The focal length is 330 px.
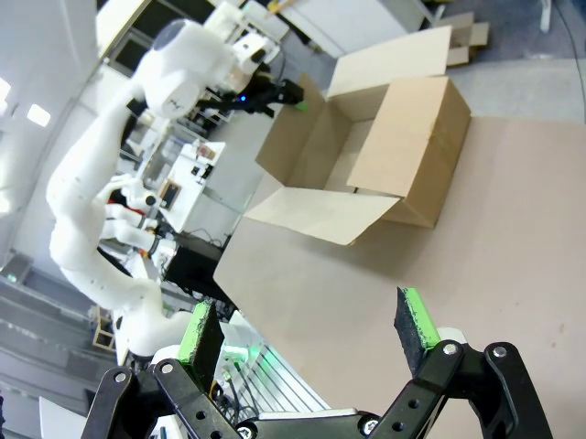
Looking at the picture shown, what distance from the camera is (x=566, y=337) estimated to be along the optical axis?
0.29m

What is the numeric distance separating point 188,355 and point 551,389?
42.3cm

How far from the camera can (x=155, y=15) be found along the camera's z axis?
5.25m

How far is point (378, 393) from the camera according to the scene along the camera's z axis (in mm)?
475

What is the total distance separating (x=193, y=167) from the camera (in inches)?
82.51

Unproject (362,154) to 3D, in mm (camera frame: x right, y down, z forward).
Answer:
(120, -126, 562)

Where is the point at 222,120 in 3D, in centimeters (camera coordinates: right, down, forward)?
(-121.5, -180.5, 537.4)

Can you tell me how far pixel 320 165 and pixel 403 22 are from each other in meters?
2.05

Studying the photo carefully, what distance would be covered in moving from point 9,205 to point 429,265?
5.49 metres

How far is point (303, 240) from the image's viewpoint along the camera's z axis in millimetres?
798

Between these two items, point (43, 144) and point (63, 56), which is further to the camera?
point (43, 144)

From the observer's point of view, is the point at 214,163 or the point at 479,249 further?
the point at 214,163

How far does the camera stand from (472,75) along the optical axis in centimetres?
166.4

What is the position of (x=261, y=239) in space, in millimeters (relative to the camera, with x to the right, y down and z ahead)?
(-92, 37, 951)

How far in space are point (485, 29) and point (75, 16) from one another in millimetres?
4143

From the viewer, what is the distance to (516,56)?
1.42 m

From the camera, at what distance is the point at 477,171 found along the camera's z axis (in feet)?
1.65

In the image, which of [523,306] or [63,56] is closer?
[523,306]

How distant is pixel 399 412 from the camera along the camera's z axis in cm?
7.3

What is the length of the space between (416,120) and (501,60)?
1633 millimetres

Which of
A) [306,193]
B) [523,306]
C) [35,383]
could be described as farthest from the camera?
[35,383]

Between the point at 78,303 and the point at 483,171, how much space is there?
5869 millimetres

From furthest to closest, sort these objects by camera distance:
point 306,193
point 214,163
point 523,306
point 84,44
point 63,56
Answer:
point 84,44, point 63,56, point 214,163, point 306,193, point 523,306
